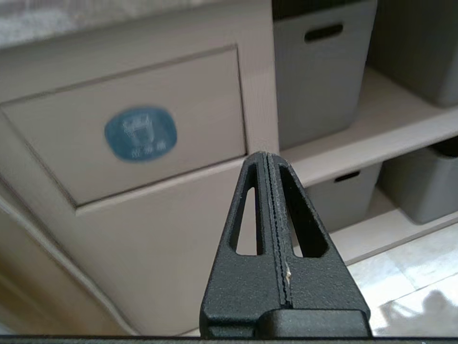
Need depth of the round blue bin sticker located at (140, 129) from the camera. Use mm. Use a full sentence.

Relative to the camera, the round blue bin sticker located at (140, 129) sits at a depth of 445 mm.

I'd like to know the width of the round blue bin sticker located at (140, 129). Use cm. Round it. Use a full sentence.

The width across the round blue bin sticker located at (140, 129) works out to 10 cm.

